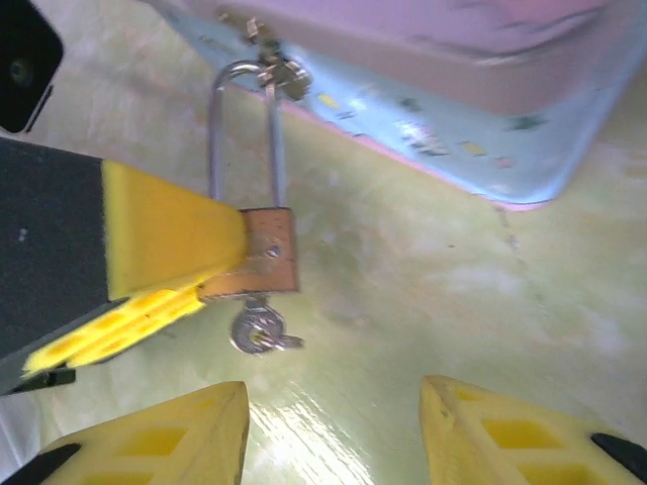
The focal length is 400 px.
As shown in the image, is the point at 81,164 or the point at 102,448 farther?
the point at 81,164

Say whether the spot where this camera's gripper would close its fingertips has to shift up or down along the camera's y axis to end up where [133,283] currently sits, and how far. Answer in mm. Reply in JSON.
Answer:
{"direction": "up", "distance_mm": 27}

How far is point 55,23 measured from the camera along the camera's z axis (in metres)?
0.328

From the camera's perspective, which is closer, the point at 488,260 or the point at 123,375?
the point at 488,260

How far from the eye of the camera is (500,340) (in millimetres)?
118

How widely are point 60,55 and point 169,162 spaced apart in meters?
0.071

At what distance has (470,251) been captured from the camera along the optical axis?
0.423ft

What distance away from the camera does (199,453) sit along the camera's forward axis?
0.206ft

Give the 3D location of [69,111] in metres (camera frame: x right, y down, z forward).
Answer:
(-0.181, -0.093, 0.274)

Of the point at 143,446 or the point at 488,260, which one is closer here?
the point at 143,446

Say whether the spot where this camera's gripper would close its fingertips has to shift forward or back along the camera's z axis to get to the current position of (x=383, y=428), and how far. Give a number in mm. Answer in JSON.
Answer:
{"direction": "forward", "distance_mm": 32}

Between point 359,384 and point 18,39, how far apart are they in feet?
0.528

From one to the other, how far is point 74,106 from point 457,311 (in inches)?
11.40

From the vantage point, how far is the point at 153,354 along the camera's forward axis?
0.577 feet

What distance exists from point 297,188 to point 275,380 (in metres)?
0.077

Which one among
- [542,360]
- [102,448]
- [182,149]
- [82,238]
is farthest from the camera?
[182,149]

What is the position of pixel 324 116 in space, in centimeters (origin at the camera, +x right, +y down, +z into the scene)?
(-0.1, -5.1, 15.9)

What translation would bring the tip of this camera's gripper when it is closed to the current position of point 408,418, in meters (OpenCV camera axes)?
(0.024, 0.018, 0.030)

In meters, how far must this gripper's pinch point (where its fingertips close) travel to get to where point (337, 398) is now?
0.045

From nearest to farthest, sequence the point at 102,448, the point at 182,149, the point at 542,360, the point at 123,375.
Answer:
the point at 102,448 < the point at 542,360 < the point at 123,375 < the point at 182,149

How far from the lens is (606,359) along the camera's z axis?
0.105 metres

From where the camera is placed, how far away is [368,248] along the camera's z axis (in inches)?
5.71

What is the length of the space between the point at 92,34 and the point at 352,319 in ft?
0.992

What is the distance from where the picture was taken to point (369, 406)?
0.422 feet

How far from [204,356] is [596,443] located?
139 millimetres

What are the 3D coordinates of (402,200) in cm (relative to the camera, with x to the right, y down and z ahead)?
(2.8, -1.6, 14.5)

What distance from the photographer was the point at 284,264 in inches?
4.46
